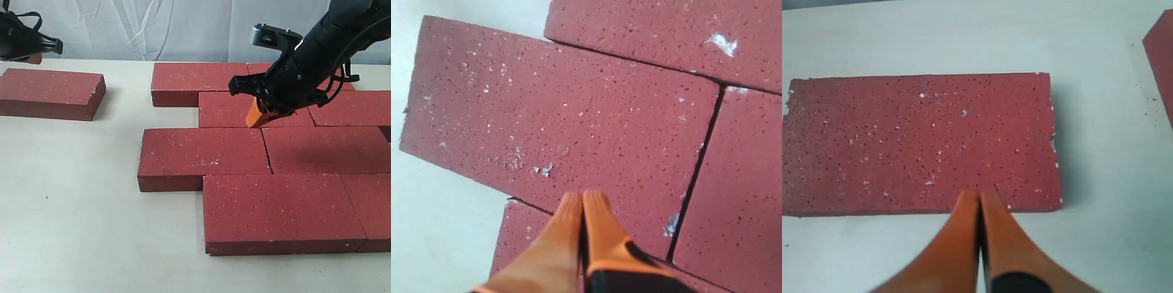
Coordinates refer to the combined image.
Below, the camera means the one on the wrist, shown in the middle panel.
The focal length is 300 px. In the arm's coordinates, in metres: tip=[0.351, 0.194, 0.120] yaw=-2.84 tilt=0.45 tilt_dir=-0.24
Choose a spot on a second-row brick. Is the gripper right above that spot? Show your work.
Second-row brick: at (568, 116)
Going straight down, the gripper lands at: (631, 167)
Gap right in the picture: about -0.047 m
Gap up in the picture: about 0.031 m
Picture right, in the arm's axes = (cos(yaw), sin(yaw)) = (cos(-2.84), sin(-2.84)) = (-0.955, -0.297)
Picture up, in the arm's axes = (-sin(yaw), cos(yaw)) = (0.297, -0.955)
Move = gap right * picture right + gap up * picture up = -0.047 * (-0.955, -0.297) + 0.031 * (0.297, -0.955) = (0.054, -0.016) m
Target = tip + move = (0.351, 0.194) + (0.054, -0.016) = (0.405, 0.178) m
Distance to move = sqrt(0.054^2 + (-0.016)^2) = 0.056 m
Lined up (within 0.02 m)? 0.056 >= 0.02, so no
